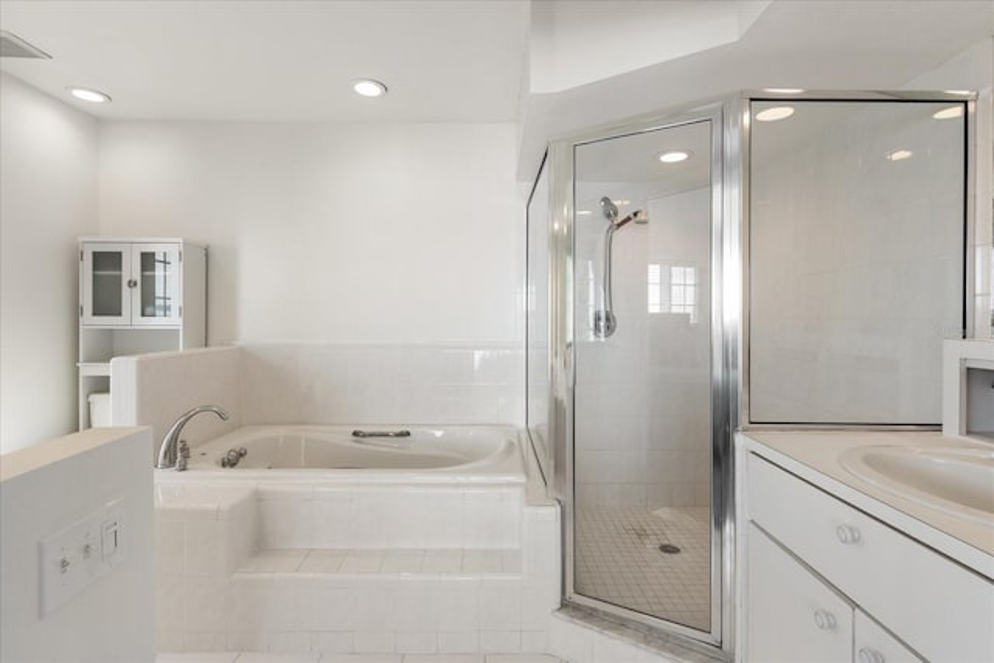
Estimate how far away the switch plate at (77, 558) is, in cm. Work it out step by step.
Opposite edges: (123, 498), (41, 618)
True size ≈ 20.5 cm
Size in pixels = √((123 − 41)² + (618 − 498)²) = 145 px
Focal length ≈ 500 px
Depth = focal length × true size ÷ size in pixels = 500 × 20.5 ÷ 145 = 70.7 cm
